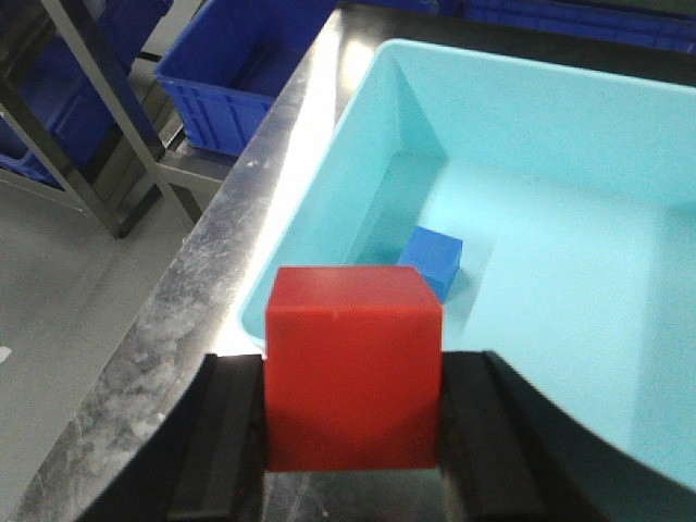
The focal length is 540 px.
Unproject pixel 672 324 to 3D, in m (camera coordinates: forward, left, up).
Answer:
(0.345, -0.209, -0.054)

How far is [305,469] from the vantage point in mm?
107

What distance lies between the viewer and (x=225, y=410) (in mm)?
94

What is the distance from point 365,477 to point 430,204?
0.203 metres

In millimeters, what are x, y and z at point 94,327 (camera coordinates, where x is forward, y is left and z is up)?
(1191, 552, -193)

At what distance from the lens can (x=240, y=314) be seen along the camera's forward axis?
10.82 inches

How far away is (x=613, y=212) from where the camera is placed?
1.296 ft

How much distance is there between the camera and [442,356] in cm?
10.8

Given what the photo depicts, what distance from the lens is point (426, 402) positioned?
0.344ft

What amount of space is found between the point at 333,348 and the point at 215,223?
33.2 cm

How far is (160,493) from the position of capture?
0.074 metres

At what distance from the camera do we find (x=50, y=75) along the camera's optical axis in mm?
1229

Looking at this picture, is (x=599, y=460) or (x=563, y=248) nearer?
(x=599, y=460)

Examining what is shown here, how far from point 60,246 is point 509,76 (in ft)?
4.177

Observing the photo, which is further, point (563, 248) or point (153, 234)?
point (153, 234)

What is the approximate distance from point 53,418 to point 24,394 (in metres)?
0.095

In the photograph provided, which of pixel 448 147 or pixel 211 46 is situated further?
pixel 211 46
